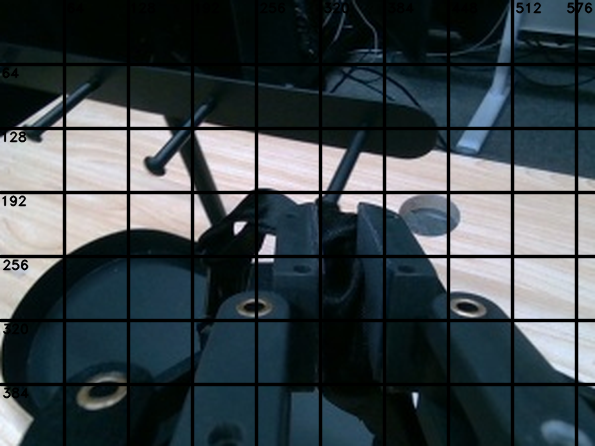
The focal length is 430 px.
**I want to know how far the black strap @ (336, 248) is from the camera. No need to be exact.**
107 millimeters

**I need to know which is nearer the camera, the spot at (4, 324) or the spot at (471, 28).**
the spot at (4, 324)

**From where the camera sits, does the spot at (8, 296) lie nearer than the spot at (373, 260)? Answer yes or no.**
no

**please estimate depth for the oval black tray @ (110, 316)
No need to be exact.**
336 millimeters

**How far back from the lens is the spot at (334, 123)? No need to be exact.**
161 millimeters

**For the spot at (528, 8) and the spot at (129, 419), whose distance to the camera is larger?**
the spot at (528, 8)

